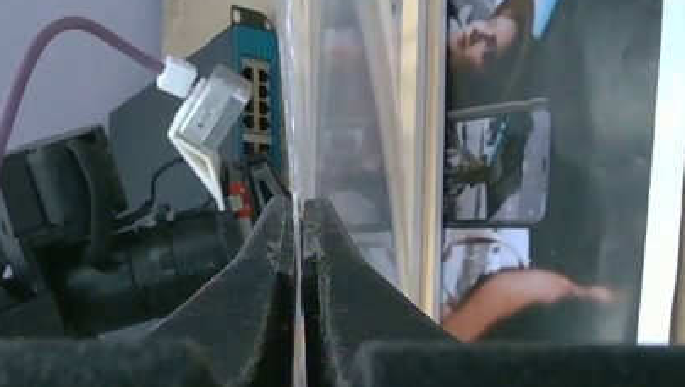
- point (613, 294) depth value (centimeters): 35.8
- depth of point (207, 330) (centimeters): 8.2
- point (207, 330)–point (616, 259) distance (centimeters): 31.2
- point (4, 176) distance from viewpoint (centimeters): 38.2
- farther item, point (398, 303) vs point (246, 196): point (246, 196)
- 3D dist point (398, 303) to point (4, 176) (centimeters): 34.5
